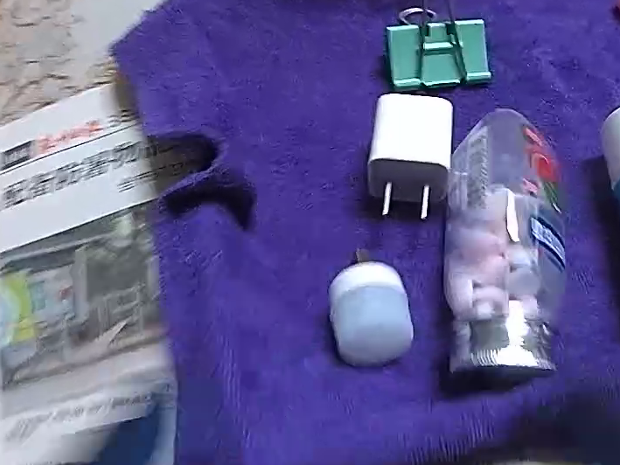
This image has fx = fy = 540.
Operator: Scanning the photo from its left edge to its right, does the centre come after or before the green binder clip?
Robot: Before
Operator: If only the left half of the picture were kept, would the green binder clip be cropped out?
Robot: Yes
